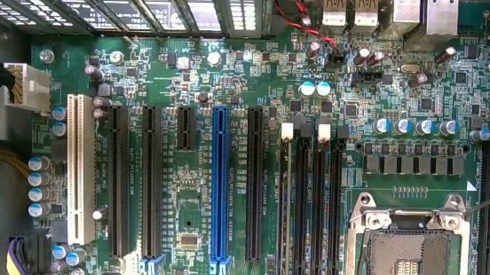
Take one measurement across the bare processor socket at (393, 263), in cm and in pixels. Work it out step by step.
Actual size ~ 7.6 cm
Edge pixels: (347, 262), (468, 266)
Apparent size = sqrt((468 - 347)**2 + (266 - 262)**2) = 121 px
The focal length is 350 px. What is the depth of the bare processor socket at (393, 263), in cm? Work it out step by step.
Distance = focal length * actual size / apparent size = 350 * 7.6 / 121 = 22.0 cm
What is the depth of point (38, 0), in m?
0.16
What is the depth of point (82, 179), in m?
0.20
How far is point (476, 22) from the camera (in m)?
0.20
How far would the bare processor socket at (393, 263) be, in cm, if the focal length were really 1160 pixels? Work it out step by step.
Distance = focal length * actual size / apparent size = 1160 * 7.6 / 121 = 72.9 cm
